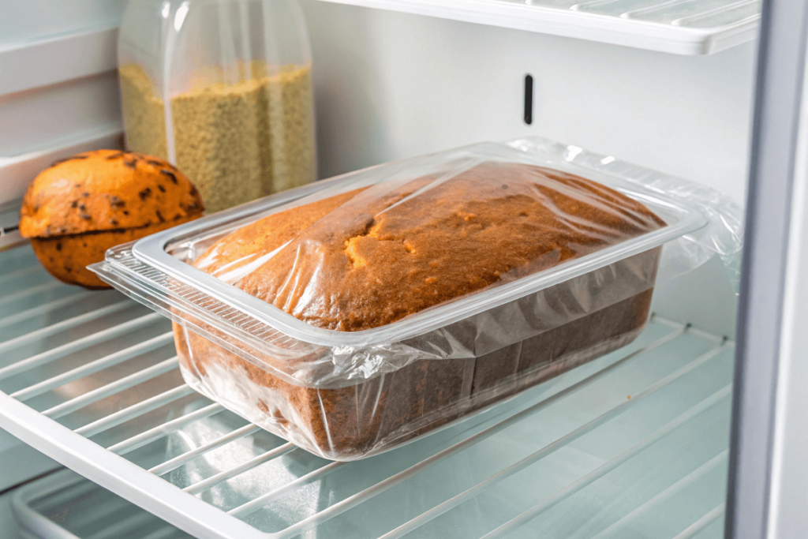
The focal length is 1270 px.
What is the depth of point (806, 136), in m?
0.366
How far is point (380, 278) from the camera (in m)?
0.519
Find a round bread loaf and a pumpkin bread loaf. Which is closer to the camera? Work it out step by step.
Round bread loaf: pixel (102, 207), depth ≈ 64.0 cm
Pumpkin bread loaf: pixel (417, 275), depth ≈ 52.4 cm
Compare the depths: 52.4 < 64.0
Answer: pumpkin bread loaf
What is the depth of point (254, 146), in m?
0.708
